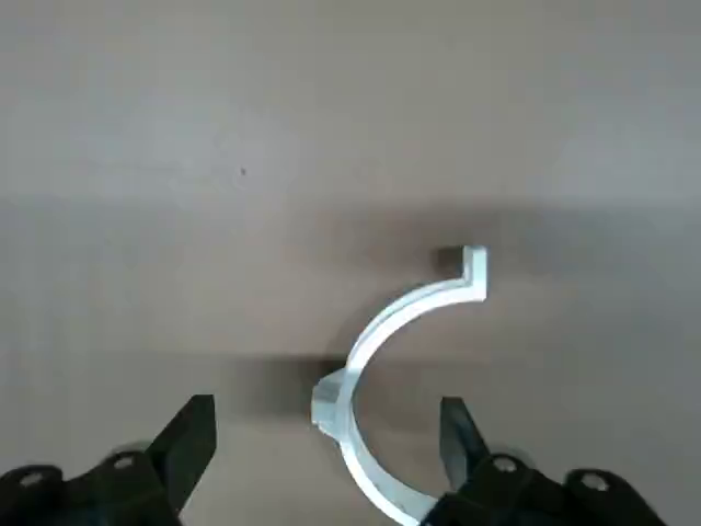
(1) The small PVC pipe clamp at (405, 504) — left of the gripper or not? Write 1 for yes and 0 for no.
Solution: 0
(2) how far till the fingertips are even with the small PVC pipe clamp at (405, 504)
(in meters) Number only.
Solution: 0.033
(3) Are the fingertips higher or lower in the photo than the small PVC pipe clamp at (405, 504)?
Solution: higher
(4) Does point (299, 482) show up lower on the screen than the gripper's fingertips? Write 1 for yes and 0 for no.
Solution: 1
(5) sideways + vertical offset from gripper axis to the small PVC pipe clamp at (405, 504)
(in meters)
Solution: right 0.032, then down 0.063
